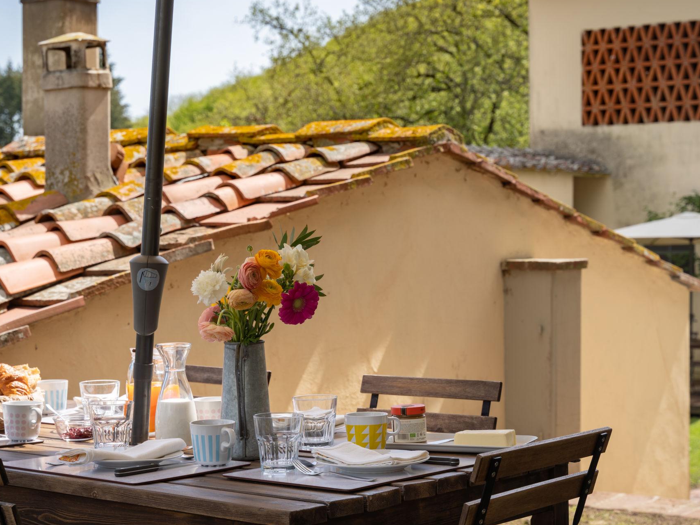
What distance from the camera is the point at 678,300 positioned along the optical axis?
903cm

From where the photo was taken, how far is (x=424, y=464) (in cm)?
282

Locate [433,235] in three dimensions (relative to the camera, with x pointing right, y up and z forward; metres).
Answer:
(0.56, 0.18, 6.83)

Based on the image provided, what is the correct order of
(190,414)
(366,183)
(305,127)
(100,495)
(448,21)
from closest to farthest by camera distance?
(100,495) < (190,414) < (366,183) < (305,127) < (448,21)

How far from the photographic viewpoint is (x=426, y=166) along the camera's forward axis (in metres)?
6.66

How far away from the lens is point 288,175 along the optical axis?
6.07 metres

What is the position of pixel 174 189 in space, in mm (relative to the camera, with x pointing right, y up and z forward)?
(-1002, 418, 5788)

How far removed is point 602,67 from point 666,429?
31.0 ft

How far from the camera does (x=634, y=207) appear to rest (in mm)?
16941

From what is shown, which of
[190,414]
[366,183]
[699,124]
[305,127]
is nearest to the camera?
[190,414]

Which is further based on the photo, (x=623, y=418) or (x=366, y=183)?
(x=623, y=418)

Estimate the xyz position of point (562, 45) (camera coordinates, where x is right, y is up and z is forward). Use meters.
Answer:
(3.61, 3.69, 17.27)

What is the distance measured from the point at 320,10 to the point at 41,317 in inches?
918

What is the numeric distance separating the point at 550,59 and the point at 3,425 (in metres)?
15.3

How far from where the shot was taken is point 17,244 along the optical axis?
5011mm

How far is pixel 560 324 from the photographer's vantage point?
24.3 feet

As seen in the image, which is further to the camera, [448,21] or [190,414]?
[448,21]

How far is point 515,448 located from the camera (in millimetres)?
2613

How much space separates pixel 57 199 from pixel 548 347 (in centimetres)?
358

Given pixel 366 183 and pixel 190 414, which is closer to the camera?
pixel 190 414

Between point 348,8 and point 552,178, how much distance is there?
39.9 feet

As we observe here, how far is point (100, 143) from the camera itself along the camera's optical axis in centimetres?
668

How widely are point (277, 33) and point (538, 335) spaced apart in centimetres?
2062
